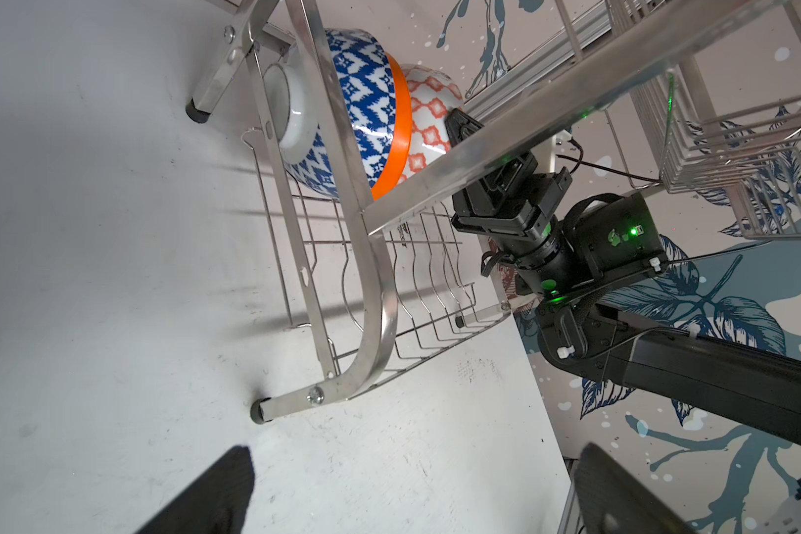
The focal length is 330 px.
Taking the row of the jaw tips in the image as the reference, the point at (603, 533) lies below it.
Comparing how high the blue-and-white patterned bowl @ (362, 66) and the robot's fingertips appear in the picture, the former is higher.
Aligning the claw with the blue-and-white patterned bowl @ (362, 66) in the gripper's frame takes 1.1 inches left and 3.9 inches up.
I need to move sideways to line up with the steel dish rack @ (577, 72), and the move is 2.0 inches right.
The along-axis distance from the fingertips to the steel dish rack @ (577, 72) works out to 2.1 inches.
